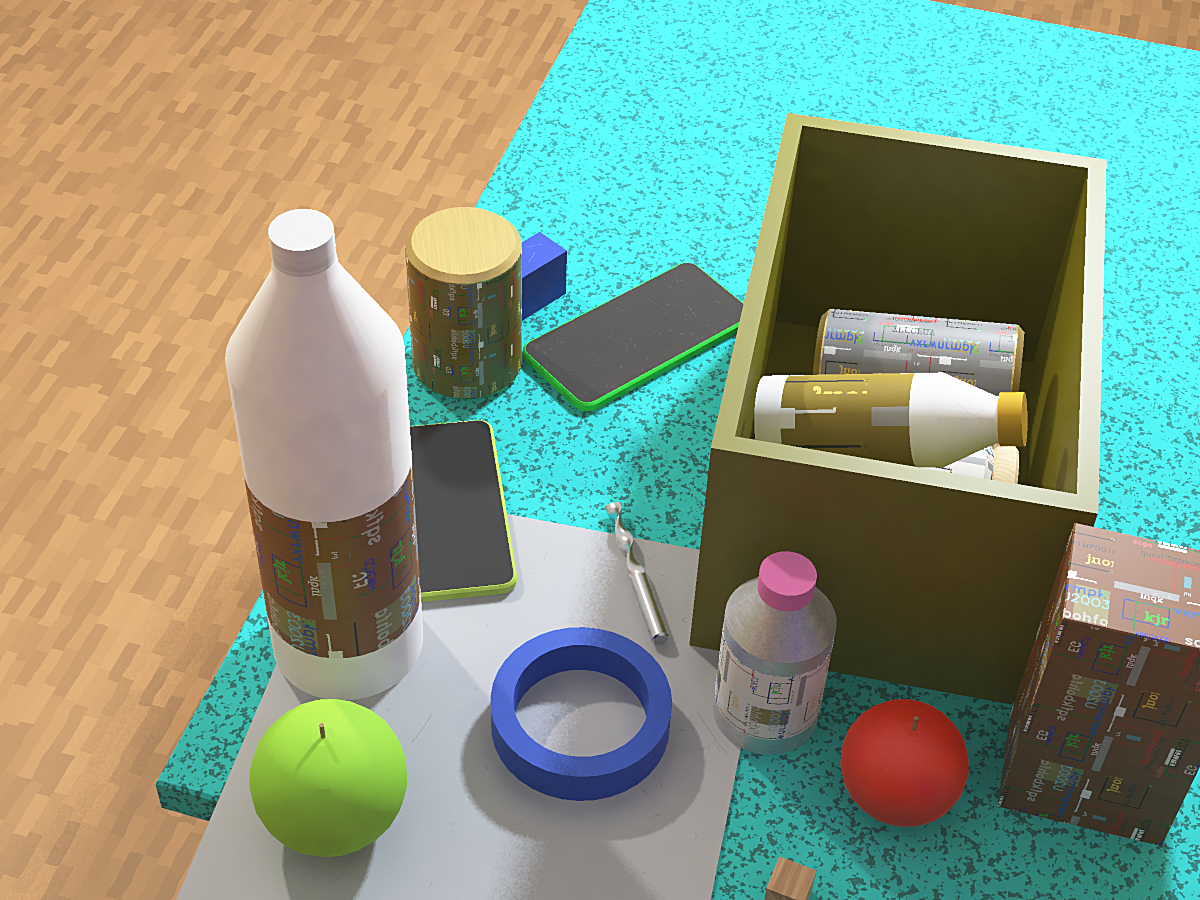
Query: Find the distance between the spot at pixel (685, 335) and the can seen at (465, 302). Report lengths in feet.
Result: 0.6 ft
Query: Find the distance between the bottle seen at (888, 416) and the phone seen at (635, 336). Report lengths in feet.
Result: 0.9 ft
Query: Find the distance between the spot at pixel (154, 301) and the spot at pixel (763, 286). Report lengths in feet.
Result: 5.2 ft
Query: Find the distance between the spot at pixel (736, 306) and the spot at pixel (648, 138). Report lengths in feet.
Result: 0.7 ft
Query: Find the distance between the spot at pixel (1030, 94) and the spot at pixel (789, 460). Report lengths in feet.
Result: 2.1 ft
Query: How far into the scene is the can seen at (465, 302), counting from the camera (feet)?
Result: 3.7 ft
